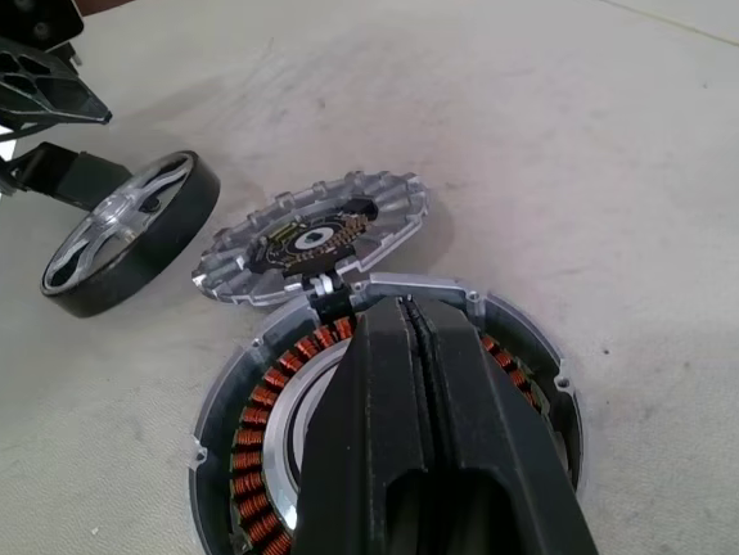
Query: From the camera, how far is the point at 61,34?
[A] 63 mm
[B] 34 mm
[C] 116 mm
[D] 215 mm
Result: D
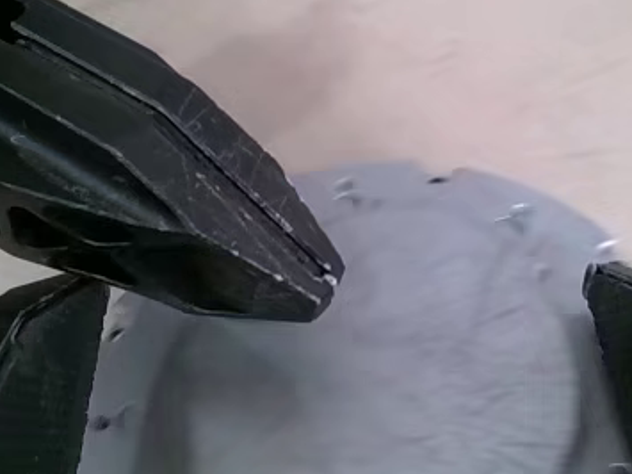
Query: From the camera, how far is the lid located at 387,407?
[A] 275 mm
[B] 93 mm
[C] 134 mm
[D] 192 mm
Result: B
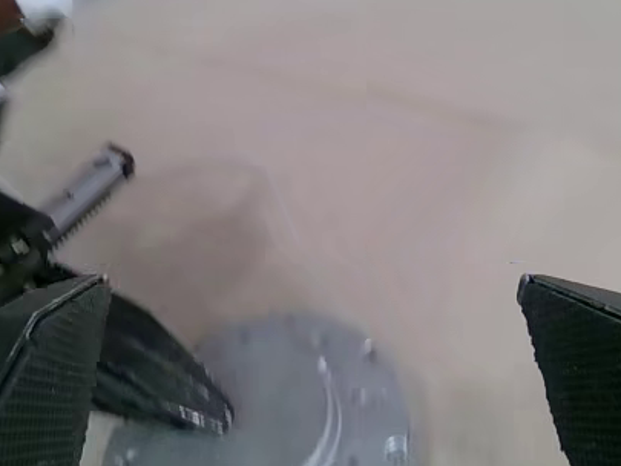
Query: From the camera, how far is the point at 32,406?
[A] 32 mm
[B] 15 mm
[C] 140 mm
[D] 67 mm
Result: D
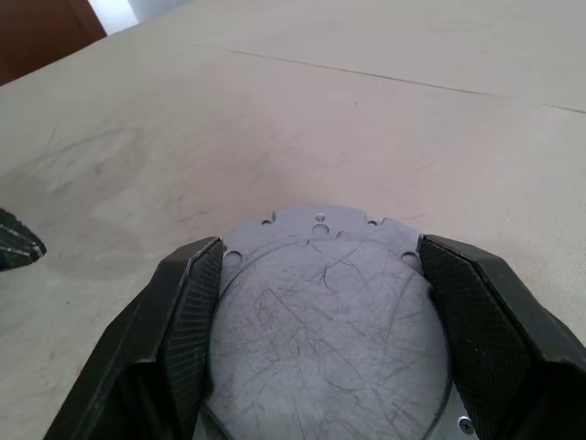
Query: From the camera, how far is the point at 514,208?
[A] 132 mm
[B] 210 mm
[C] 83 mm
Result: A
